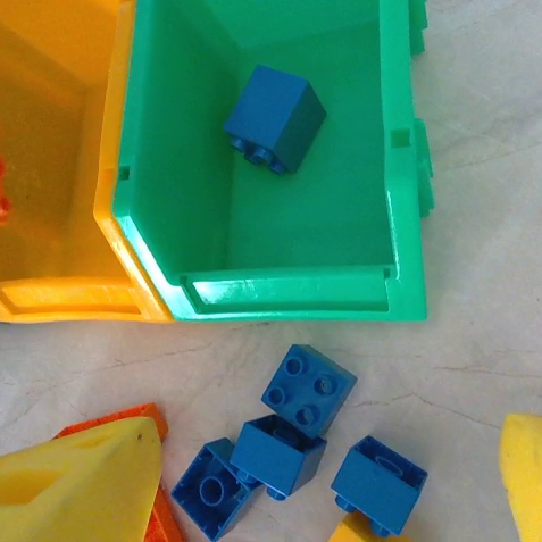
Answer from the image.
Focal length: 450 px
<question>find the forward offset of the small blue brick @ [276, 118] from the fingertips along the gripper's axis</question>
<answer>Approximately 16 centimetres.</answer>
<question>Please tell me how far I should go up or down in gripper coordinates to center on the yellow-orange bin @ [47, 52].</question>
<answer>7 centimetres up.</answer>
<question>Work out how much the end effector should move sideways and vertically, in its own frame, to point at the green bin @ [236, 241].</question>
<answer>5 centimetres left / 2 centimetres down.</answer>
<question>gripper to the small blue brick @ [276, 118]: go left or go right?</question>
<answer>Left.</answer>
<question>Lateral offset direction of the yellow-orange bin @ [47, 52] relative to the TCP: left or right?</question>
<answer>Left.</answer>
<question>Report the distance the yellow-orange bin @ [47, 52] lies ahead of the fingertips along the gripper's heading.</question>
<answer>Approximately 24 centimetres.</answer>
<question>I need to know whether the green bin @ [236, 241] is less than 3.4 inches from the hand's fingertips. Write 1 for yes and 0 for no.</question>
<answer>0</answer>
